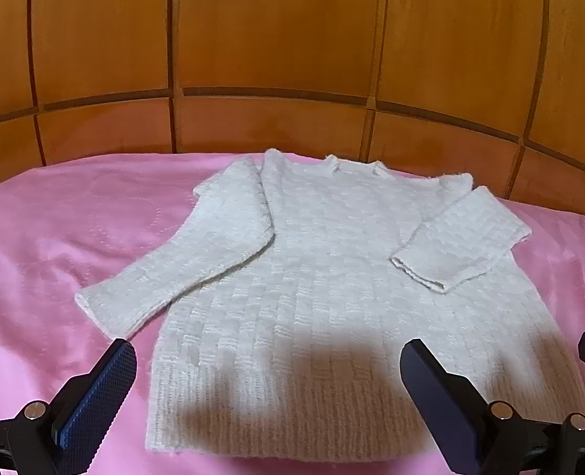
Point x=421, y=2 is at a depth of 50.7 centimetres.
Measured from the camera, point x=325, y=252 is 37.3 centimetres away.
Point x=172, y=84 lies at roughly 61.5 centimetres from the camera.
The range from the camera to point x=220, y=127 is 68.4 centimetres.
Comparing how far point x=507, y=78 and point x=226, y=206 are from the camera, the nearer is point x=226, y=206.
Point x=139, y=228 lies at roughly 41.3 centimetres from the camera.
